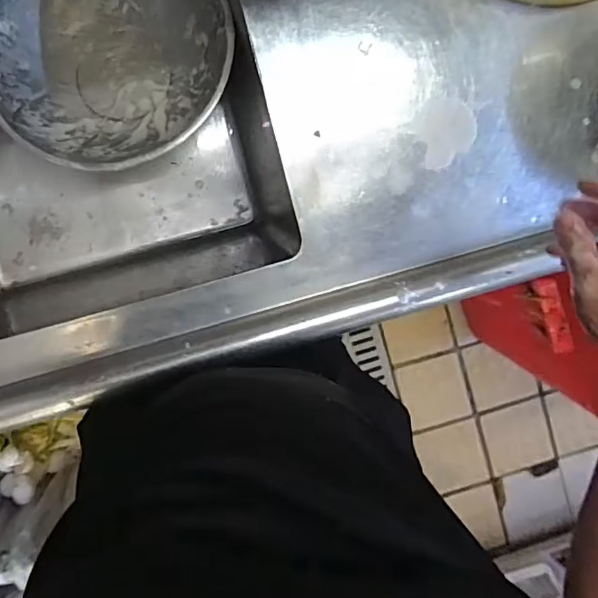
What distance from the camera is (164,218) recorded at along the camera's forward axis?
0.91 m

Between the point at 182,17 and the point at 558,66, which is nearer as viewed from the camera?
the point at 558,66

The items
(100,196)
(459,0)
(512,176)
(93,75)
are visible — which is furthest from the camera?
(100,196)

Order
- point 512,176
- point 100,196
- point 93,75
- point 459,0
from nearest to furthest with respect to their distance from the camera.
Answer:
1. point 459,0
2. point 512,176
3. point 93,75
4. point 100,196

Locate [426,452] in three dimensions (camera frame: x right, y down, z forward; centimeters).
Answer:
(33.3, 39.3, 162.5)

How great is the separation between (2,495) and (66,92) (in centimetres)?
75.1

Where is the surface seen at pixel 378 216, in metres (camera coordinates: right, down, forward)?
(0.091, -0.105, 0.634)

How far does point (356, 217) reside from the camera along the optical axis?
63.1 cm

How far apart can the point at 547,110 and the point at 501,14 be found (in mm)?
128

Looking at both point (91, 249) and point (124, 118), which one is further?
point (91, 249)

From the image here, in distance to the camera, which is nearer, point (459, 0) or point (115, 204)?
point (459, 0)

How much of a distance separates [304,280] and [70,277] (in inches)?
20.38

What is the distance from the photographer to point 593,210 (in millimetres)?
487

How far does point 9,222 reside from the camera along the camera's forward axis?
0.84m

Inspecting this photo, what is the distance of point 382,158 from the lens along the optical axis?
61.9cm

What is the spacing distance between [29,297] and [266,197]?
1.550 ft

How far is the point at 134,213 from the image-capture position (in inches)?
35.38

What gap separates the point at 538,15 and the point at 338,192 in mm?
315

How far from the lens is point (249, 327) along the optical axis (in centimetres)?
61.8

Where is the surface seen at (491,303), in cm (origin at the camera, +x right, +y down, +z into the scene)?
(43.6, -1.0, 131.4)

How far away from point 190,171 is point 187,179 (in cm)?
1.6

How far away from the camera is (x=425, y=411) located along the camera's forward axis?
5.249ft

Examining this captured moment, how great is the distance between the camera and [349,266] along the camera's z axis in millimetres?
639
